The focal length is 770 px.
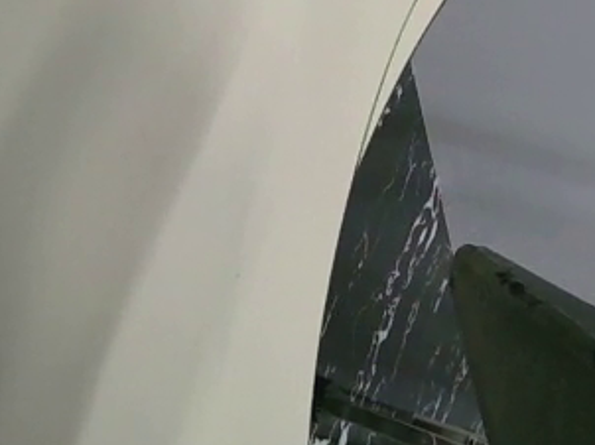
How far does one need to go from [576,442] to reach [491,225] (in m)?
0.439

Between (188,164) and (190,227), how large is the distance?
1.6 cm

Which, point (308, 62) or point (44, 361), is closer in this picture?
point (44, 361)

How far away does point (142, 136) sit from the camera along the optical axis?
0.545 ft

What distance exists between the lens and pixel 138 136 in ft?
0.541

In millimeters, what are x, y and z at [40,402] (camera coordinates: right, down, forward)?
(-50, 35, 148)

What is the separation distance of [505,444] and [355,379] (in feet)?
1.092

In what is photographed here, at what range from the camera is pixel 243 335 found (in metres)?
0.218

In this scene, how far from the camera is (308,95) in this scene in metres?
0.231

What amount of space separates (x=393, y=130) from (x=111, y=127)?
0.290m

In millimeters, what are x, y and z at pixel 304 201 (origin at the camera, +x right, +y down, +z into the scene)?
(2, -7, 241)

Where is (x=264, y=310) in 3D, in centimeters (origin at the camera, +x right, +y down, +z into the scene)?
(-1.0, 2.5, 22.7)

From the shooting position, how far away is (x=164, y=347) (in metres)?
0.185

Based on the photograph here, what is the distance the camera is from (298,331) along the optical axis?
9.85 inches

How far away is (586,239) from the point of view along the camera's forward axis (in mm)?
493

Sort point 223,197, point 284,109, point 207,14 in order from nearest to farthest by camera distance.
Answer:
point 207,14, point 223,197, point 284,109

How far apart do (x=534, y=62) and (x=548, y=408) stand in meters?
0.315

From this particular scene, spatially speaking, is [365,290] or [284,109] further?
[365,290]

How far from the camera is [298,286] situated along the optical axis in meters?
0.246

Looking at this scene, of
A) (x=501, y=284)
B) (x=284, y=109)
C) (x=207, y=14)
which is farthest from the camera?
(x=284, y=109)

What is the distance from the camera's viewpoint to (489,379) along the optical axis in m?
0.133

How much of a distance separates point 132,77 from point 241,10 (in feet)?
0.143

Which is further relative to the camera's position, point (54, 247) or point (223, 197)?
point (223, 197)
